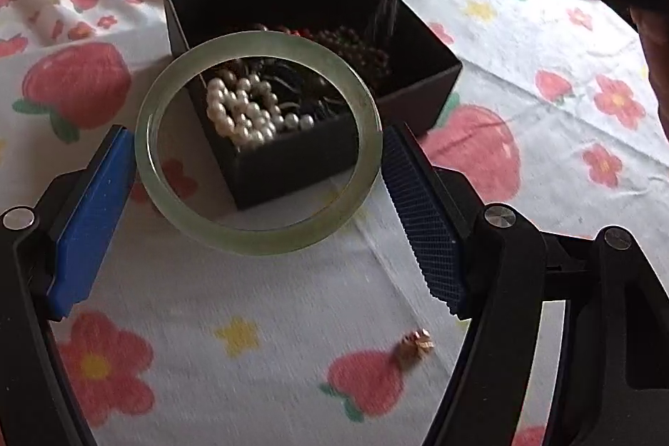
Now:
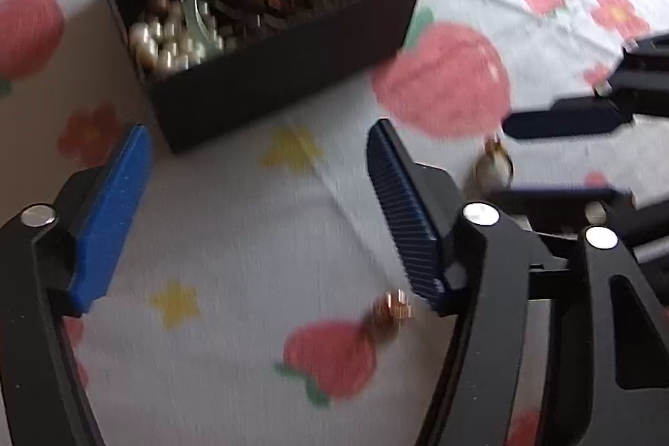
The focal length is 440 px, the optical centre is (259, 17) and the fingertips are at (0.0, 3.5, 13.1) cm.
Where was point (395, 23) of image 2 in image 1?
[432, 109]
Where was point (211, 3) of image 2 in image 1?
[272, 80]
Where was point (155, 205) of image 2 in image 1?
[222, 253]
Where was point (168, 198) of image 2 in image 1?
[234, 247]
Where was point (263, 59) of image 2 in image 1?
[322, 136]
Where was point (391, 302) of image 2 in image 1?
[417, 336]
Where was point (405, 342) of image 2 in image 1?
[427, 369]
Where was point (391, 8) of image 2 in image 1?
[431, 96]
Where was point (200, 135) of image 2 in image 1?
[264, 196]
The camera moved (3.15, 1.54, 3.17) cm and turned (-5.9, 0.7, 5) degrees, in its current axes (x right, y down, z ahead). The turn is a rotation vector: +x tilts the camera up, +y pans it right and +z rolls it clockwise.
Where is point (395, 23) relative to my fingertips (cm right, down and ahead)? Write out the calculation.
In image 1: (432, 109)
Lens distortion: too large to triangulate
Depth by eye ≈ 19.5 cm
Right of the camera ≈ 6.2 cm
Down from the camera ≈ 0.2 cm
Offset = (right, down, depth) − fingertips = (6.2, 0.2, 19.5) − (0.0, 3.5, 13.1) = (6.2, -3.3, 6.4) cm
Between the fingers? no
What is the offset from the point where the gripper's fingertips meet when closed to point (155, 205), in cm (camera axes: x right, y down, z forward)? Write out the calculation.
In image 1: (222, 253)
Lens distortion: too large to triangulate
Depth by eye ≈ 16.7 cm
Right of the camera ≈ -4.3 cm
Down from the camera ≈ 7.8 cm
Offset = (right, down, depth) − fingertips = (-4.3, 7.8, 16.7) − (0.0, 3.5, 13.1) = (-4.3, 4.3, 3.6) cm
Between the fingers? no
